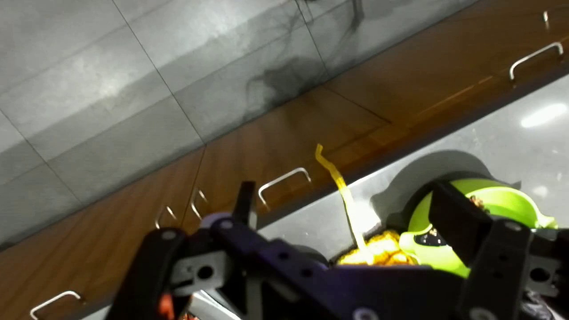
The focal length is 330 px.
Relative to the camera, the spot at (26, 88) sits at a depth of 1293 mm.
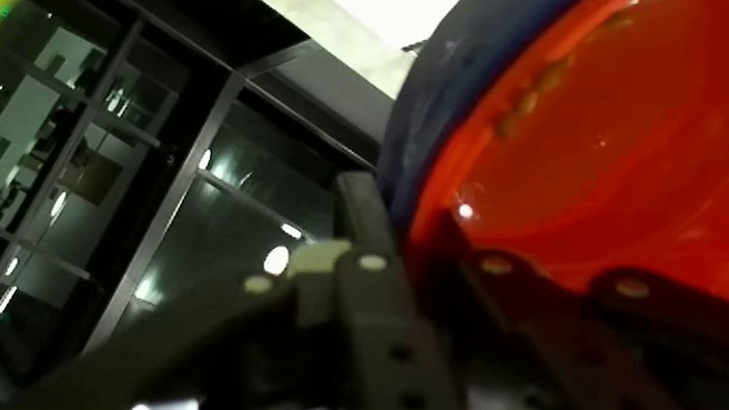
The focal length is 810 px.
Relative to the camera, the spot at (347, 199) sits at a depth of 160 mm.
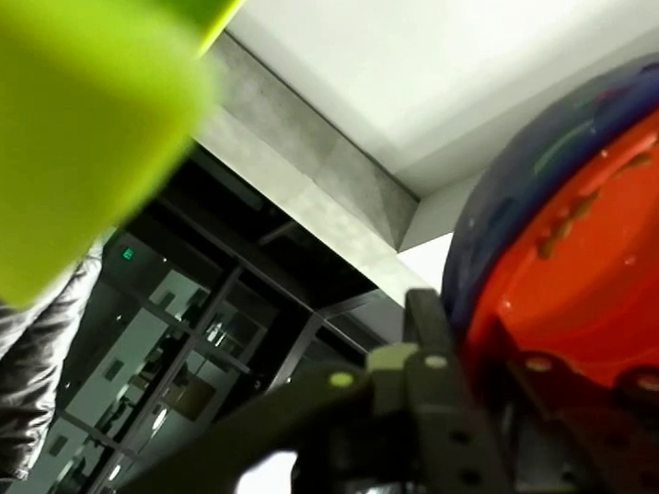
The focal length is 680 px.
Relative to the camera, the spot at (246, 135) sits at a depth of 4480 mm.
